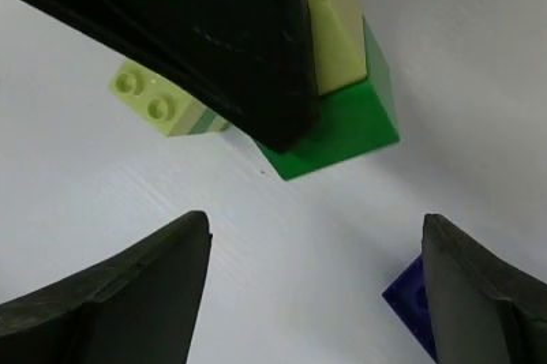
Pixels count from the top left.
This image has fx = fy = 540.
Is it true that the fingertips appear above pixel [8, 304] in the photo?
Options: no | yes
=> yes
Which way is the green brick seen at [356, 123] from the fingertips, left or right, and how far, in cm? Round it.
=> 1 cm to the right.
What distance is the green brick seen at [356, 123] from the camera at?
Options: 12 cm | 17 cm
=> 12 cm
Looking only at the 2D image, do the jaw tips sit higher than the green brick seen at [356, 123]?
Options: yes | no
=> no
